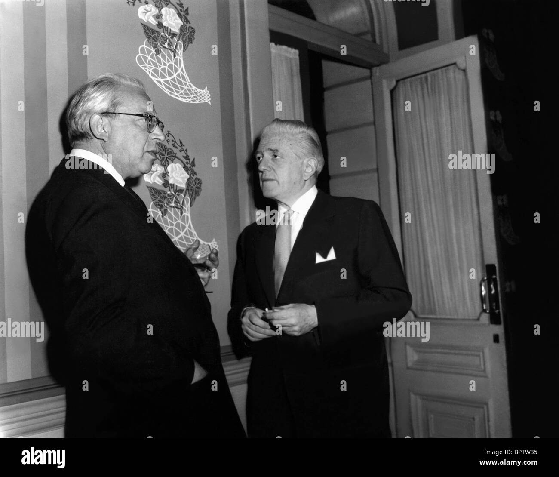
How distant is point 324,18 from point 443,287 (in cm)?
193

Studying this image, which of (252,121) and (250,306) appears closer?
(250,306)

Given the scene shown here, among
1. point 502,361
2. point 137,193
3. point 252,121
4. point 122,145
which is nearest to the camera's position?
point 122,145

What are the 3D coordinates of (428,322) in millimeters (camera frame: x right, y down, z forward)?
(884, 498, 2961)

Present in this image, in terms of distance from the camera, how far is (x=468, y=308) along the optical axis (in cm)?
280

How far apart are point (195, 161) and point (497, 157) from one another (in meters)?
1.66

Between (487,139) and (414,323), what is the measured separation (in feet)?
3.76

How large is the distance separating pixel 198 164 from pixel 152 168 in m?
0.22

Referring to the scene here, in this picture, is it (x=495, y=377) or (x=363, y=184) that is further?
(x=363, y=184)

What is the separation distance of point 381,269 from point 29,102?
1270mm

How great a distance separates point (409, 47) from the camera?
3271 millimetres

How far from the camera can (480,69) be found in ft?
8.98

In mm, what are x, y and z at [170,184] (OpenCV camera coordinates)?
(-423, -209, 1942)

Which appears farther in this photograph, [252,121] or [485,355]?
[485,355]

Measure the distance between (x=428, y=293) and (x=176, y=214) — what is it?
1700mm

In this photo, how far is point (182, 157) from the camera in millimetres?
1997

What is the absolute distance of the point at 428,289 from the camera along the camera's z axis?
297 cm

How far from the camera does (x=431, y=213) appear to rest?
2.96m

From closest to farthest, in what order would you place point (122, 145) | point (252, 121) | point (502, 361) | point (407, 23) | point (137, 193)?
point (122, 145), point (137, 193), point (252, 121), point (502, 361), point (407, 23)

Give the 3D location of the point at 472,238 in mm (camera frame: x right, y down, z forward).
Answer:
(1079, -2, 2791)

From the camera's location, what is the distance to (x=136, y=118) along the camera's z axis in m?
1.47

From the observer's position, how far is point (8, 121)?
1522 mm

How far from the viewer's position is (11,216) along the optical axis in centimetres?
151
